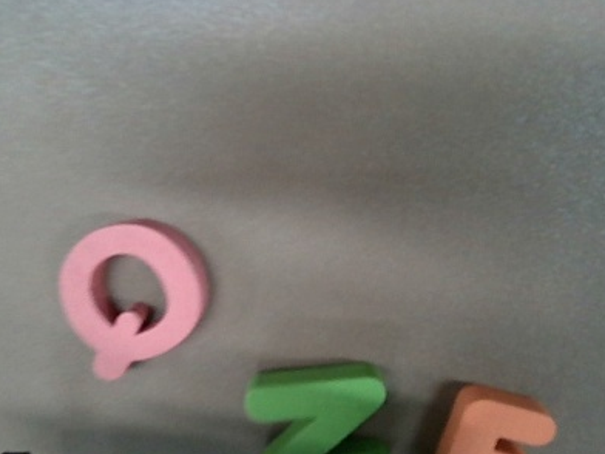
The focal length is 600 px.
To find the pink Q-shaped letter seen at [116, 337] in the image after spotting the small green foam letter seen at [329, 400], should I look right or left?
left

To stack the pink Q-shaped letter seen at [116, 337] on top of the small green foam letter seen at [329, 400], which way across the picture must the pink Q-shaped letter seen at [116, 337] be moved, right or left?
right

